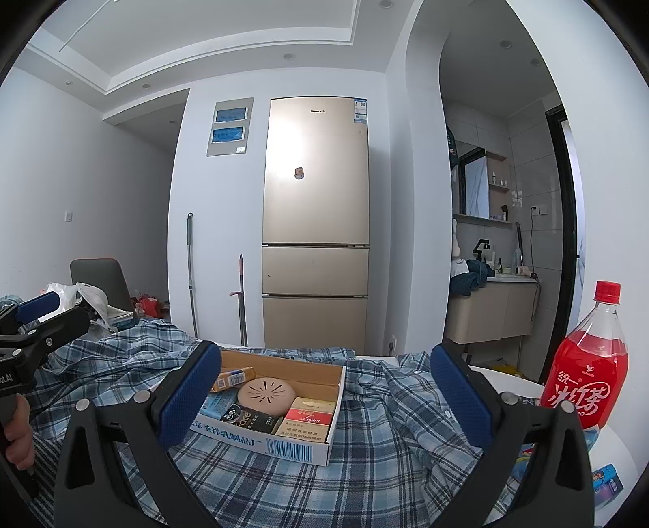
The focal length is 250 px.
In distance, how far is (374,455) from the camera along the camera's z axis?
222 millimetres

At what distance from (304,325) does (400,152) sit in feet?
3.984

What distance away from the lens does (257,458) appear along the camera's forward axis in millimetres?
211

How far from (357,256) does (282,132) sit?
2.449ft

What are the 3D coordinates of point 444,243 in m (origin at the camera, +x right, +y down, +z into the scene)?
(0.673, -0.153, 1.267)

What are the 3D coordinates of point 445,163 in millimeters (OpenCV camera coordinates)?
(703, -620, 1220)

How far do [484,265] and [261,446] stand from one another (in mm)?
1462

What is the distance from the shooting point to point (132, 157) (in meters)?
2.264

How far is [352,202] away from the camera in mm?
1171

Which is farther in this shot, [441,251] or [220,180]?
[220,180]

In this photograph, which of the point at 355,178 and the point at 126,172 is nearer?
the point at 355,178

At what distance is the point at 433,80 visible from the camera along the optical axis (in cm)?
114.7

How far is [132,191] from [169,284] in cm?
180.4

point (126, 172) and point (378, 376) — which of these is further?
point (126, 172)

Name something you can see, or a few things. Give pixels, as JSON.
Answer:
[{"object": "red drink bottle", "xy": [584, 377]}]

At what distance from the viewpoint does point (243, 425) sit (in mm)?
236

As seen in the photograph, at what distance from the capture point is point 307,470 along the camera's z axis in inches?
7.91

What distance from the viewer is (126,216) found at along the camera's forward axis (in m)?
2.338
